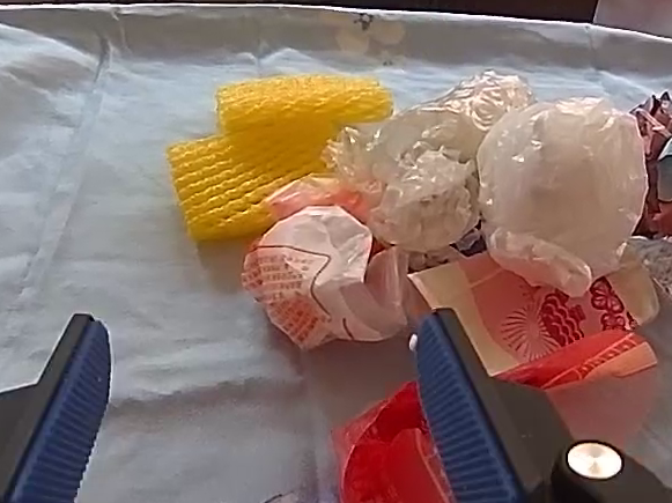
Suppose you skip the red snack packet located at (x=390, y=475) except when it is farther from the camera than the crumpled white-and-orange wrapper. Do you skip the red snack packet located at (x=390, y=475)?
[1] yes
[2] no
[1]
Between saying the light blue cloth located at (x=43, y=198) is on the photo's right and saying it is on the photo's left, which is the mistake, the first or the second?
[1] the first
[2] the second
[1]
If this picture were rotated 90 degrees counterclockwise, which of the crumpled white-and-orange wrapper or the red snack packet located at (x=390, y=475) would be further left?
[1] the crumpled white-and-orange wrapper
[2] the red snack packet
[1]
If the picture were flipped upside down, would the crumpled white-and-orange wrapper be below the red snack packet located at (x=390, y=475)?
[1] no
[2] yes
[2]
